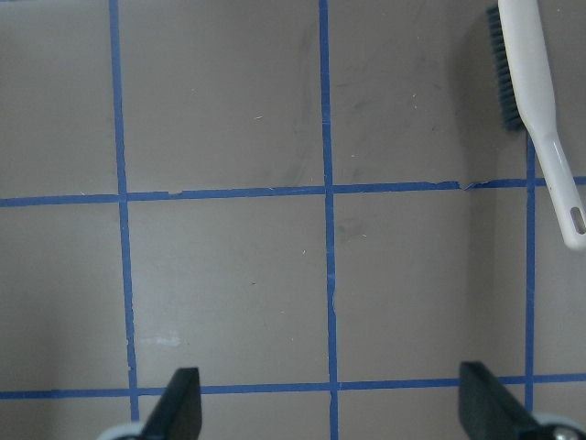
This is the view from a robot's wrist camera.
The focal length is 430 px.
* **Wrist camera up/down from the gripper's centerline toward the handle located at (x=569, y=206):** Up
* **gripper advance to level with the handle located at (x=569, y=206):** 0.265 m
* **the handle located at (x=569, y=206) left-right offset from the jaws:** 0.256 m right
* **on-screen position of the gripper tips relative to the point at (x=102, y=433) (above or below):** Above
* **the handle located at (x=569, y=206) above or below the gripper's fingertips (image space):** Above
